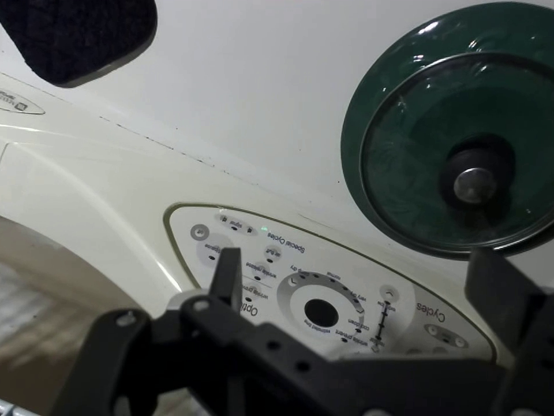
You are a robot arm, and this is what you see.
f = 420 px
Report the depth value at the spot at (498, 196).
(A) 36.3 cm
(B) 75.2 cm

(A) 36.3 cm

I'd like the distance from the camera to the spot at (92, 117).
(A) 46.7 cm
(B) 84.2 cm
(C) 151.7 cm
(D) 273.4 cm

(A) 46.7 cm

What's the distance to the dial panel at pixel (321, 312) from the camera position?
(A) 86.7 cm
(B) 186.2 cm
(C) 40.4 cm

(C) 40.4 cm

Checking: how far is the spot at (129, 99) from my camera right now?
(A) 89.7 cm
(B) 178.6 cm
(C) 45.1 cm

(C) 45.1 cm

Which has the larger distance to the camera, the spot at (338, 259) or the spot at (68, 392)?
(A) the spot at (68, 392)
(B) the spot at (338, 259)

(B) the spot at (338, 259)

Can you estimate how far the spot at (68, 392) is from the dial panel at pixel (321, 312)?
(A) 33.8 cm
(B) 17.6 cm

(A) 33.8 cm

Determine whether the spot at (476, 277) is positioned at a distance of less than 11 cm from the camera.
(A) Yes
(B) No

(B) No

